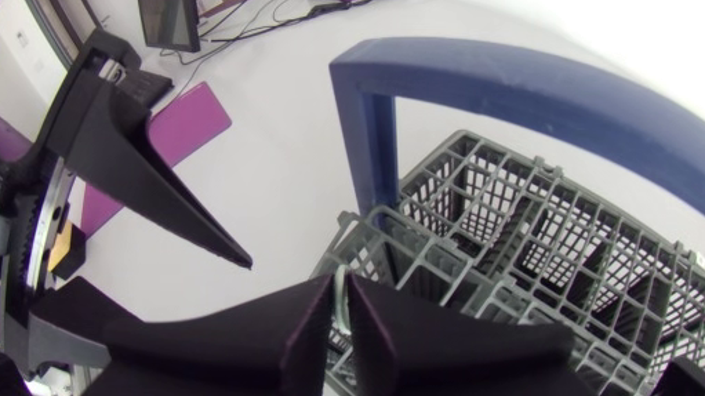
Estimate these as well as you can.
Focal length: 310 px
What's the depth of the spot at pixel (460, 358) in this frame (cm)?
3.8cm

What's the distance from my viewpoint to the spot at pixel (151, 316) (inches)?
10.9in

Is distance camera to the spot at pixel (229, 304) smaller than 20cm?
no

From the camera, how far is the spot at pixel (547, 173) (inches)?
5.5in

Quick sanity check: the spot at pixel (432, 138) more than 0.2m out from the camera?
yes

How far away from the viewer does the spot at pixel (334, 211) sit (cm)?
31.1cm

